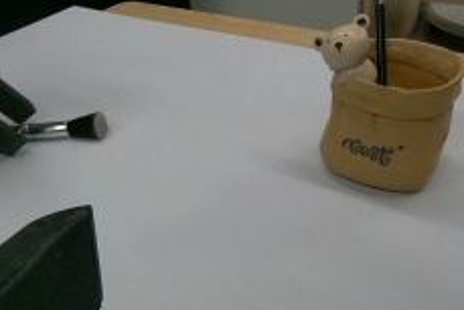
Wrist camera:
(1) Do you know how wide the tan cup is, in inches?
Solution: 2.9 inches
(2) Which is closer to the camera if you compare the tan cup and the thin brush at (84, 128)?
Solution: The tan cup
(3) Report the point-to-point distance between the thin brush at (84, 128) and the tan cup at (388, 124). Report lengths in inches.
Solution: 9.7 inches
